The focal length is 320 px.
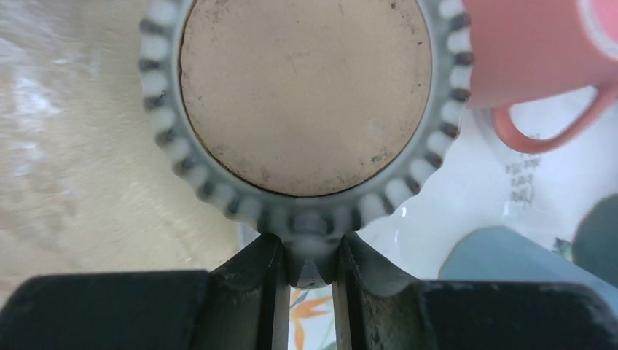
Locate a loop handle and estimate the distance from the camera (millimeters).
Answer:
[536,145], 186 millimeters

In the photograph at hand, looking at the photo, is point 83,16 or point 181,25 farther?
point 83,16

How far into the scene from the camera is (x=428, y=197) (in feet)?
0.739

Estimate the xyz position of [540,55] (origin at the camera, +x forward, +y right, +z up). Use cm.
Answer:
(12.2, 8.8, 4.8)

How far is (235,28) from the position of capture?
0.078 metres

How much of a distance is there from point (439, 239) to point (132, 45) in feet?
0.769

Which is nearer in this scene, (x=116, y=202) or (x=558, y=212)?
(x=116, y=202)

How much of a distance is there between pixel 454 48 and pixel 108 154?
0.183 metres

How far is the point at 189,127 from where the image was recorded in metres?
0.083

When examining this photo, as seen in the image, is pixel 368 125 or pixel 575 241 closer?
pixel 368 125

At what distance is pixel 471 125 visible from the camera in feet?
0.721

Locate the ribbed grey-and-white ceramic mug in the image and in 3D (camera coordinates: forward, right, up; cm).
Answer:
[306, 95], at (8.2, -0.2, 2.2)

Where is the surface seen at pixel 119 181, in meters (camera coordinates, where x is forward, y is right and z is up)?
(0.183, -0.114, -0.001)

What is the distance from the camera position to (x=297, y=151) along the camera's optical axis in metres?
0.086

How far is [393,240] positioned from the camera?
226mm

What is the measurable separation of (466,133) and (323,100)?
0.173m

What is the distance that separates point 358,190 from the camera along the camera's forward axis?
89 mm

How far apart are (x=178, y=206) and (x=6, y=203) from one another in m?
0.089

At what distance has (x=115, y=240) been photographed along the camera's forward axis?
189 mm
